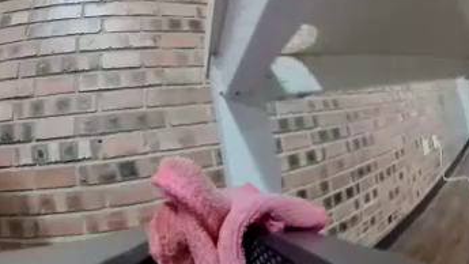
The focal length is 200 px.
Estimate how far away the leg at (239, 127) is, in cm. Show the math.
Real size ≈ 5.1 cm
Edges: (219, 131), (269, 123)
Apparent size = √((269 − 219)² + (131 − 123)²) = 51 px
Depth = focal length × real size ÷ apparent size = 200 × 5.1 ÷ 51 = 20.0 cm
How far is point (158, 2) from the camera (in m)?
0.60
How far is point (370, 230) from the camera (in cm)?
70.5
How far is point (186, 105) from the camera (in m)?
0.56
